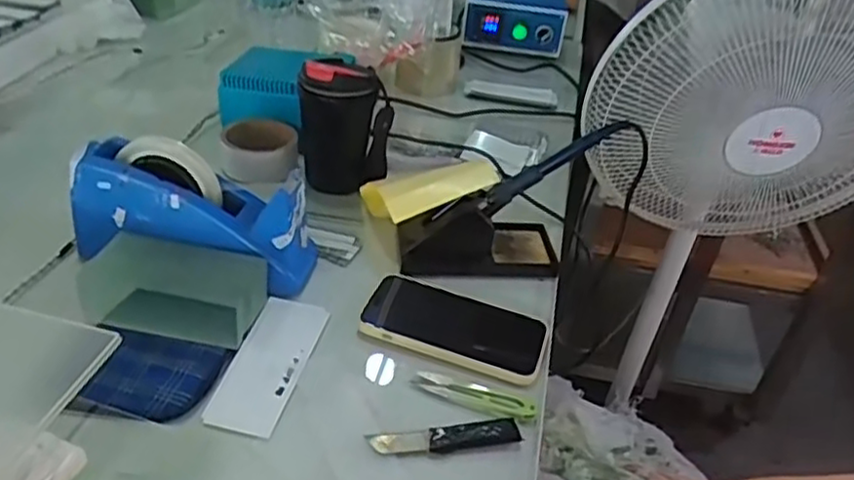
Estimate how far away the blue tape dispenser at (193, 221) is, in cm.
62.9
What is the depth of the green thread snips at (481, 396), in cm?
56.5
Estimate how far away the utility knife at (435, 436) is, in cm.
52.4
